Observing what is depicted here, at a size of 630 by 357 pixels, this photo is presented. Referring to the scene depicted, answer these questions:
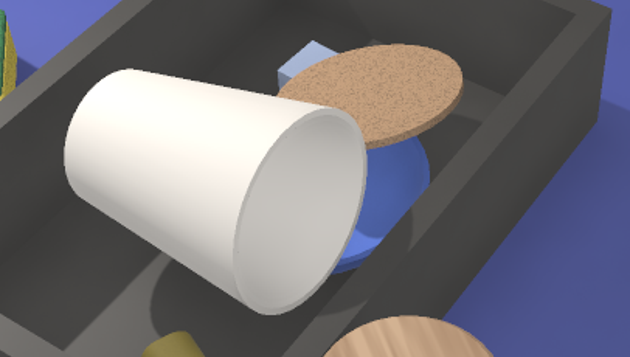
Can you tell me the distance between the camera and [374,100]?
25.40 inches

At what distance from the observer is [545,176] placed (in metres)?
0.661

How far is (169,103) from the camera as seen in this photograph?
57.1cm

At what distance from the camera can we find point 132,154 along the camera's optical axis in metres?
0.566

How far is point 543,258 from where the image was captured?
2.095ft

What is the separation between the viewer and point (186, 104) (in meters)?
0.567

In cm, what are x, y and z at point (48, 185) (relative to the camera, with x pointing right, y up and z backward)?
(-12.5, -0.3, -65.6)

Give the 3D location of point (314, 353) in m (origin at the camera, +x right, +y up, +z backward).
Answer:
(0.000, -0.066, -0.519)

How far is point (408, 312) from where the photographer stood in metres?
0.578

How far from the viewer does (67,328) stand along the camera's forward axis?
62.4 centimetres

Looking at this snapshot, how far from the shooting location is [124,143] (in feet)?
1.872
